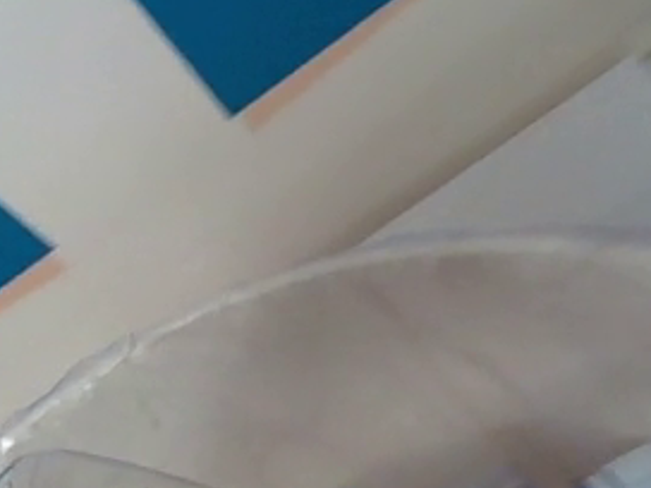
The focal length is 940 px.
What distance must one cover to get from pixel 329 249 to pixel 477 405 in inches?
14.84

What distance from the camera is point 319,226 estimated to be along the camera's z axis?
0.590 meters

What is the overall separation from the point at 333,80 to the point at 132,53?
0.372 ft

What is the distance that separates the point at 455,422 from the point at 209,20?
0.306 metres

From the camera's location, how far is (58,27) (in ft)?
1.491

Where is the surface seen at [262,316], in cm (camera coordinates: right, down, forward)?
(-1.3, 1.5, 19.3)

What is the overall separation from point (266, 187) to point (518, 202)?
147 millimetres

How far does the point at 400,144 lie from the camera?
1.884ft

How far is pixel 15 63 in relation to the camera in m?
0.457

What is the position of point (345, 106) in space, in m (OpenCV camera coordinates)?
(0.011, -0.076, 0.543)

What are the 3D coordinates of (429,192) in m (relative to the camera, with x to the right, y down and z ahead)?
(0.065, -0.031, 0.607)

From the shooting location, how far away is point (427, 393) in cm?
22.7

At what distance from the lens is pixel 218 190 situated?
54.6 cm

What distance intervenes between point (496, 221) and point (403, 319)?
35.6cm

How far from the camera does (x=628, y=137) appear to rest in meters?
0.550

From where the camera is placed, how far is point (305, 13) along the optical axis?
0.498m

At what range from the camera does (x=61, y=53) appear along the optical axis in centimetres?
46.3
